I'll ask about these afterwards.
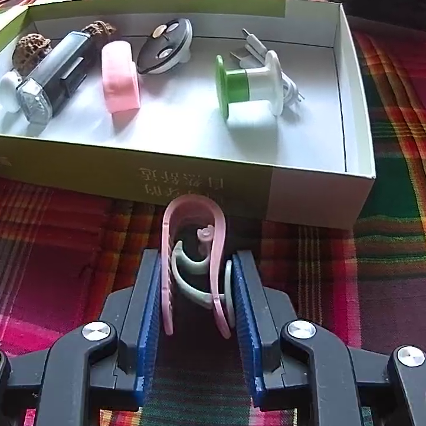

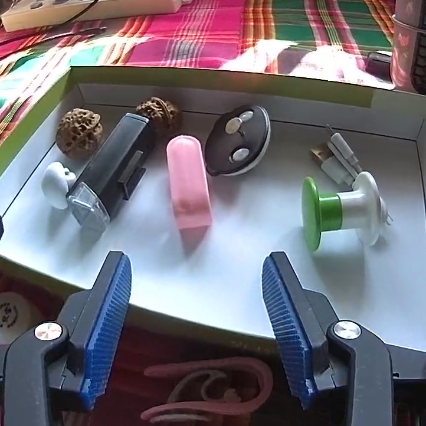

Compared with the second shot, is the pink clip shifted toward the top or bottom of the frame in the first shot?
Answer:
top
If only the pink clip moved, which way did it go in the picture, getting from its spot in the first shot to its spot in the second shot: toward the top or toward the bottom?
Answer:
toward the bottom
